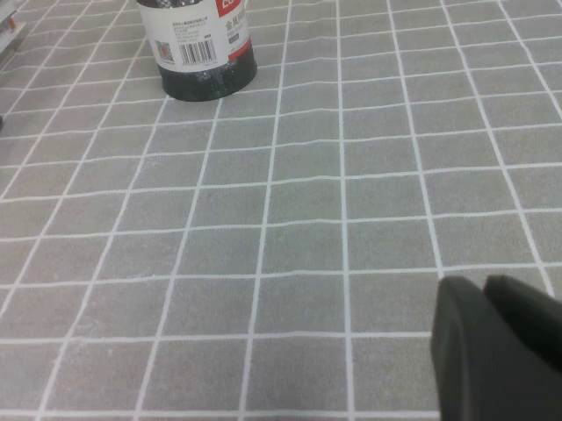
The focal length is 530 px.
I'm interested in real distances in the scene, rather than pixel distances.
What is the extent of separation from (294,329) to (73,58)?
405 millimetres

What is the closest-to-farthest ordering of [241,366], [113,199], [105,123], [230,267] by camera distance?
[241,366] → [230,267] → [113,199] → [105,123]

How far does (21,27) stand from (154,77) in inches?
7.70

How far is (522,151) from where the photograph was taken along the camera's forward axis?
0.334 meters

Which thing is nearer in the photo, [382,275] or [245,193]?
[382,275]

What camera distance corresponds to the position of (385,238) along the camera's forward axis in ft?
0.979

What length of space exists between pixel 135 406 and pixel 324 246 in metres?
0.129

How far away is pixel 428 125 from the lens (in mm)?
367

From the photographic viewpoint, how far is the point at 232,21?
409 mm

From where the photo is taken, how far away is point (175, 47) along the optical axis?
0.409m

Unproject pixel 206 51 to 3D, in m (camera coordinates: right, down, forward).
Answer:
(-0.052, -0.128, 0.411)

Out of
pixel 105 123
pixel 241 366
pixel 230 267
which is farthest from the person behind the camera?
pixel 105 123

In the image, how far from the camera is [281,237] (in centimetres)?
31.1

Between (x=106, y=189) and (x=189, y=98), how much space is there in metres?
0.114

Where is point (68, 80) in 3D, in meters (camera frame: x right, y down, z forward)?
(-0.192, -0.128, 0.502)

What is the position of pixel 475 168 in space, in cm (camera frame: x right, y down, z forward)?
(12.4, -2.9, 32.9)

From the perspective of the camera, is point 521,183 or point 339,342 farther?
point 521,183

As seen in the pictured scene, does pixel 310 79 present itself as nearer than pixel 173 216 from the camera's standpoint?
No

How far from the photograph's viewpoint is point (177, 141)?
40.0cm

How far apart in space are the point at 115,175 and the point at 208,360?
0.177 m

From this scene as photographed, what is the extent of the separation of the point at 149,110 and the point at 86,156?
0.067 m

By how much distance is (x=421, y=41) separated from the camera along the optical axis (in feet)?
1.489

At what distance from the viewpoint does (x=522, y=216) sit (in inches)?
11.63
